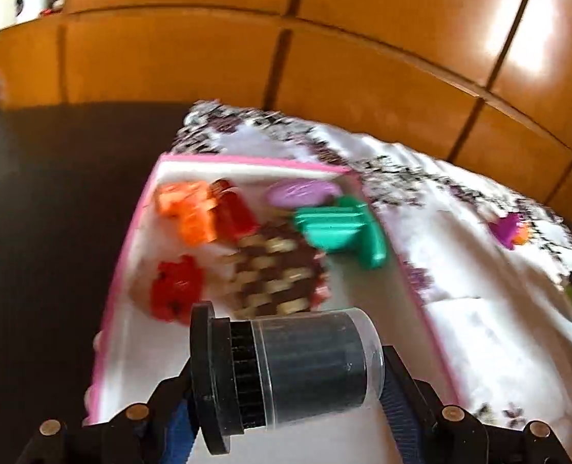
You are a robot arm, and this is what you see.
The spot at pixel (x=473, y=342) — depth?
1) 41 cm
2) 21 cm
2)
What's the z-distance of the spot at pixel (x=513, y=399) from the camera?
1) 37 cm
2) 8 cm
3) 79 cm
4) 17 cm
4)
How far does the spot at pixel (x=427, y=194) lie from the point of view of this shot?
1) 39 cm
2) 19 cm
1)
